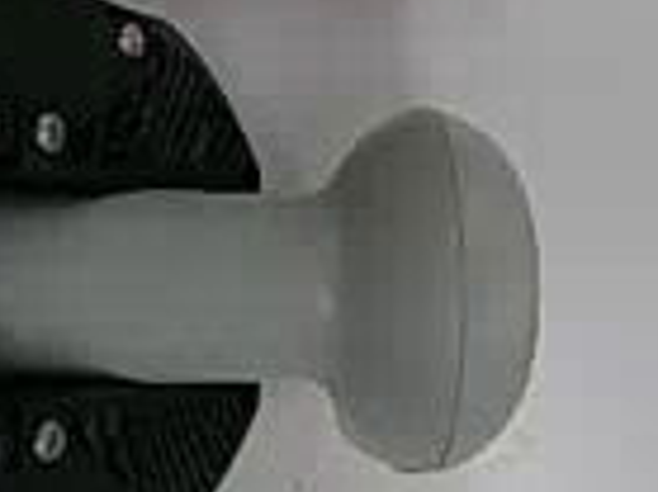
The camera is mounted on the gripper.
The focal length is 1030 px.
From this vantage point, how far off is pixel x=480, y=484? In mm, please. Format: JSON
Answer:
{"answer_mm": 286}
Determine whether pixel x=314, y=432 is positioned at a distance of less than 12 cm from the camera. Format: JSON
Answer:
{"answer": false}
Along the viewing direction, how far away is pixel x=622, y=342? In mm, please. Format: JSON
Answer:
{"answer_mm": 314}
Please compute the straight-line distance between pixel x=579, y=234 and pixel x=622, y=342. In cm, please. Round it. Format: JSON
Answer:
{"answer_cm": 4}
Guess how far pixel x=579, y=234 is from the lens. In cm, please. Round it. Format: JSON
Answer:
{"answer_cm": 31}
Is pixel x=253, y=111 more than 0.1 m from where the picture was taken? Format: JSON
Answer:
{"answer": true}
